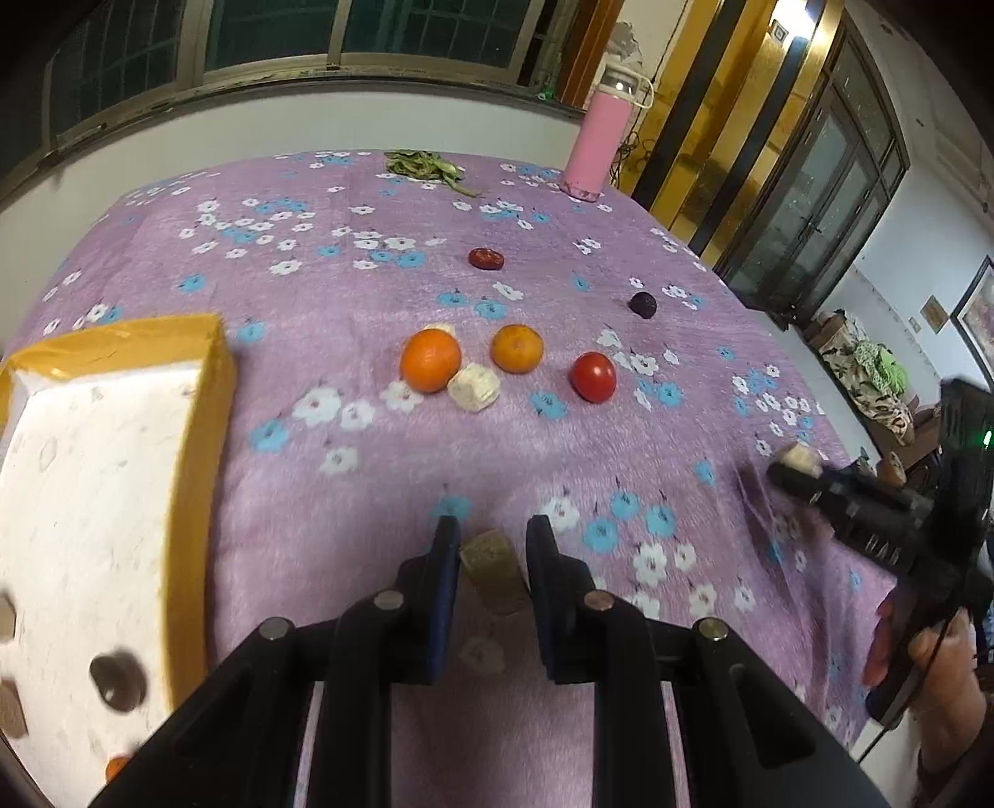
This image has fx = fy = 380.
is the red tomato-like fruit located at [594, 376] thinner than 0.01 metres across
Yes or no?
No.
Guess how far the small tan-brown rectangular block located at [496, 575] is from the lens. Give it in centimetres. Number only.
11.0
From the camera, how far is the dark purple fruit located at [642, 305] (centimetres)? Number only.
31.7
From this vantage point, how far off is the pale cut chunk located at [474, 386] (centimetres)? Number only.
19.6
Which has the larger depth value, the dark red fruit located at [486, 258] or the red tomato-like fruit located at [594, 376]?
dark red fruit
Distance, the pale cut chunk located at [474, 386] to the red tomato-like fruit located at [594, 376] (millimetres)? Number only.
77
